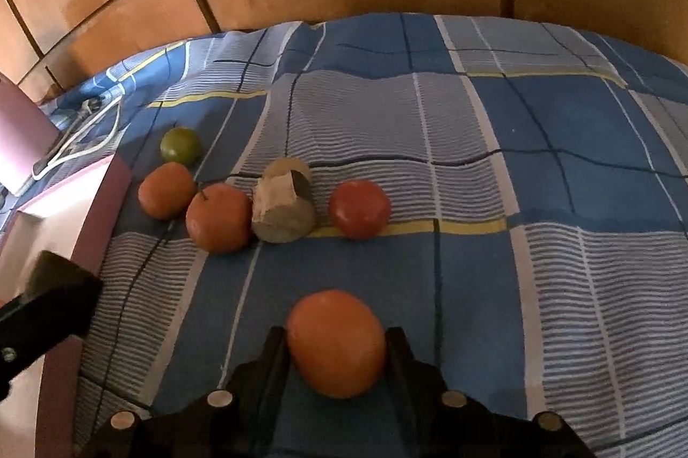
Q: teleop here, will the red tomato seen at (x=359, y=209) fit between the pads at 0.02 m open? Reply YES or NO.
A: NO
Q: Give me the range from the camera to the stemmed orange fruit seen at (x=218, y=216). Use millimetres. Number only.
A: 160
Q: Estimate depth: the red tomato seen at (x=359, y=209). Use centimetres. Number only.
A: 15.3
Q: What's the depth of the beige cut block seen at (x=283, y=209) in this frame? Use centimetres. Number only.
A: 15.6
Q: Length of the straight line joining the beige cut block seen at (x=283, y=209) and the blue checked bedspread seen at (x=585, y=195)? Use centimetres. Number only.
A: 16.3
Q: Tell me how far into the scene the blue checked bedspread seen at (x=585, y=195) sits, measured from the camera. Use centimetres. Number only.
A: 14.2
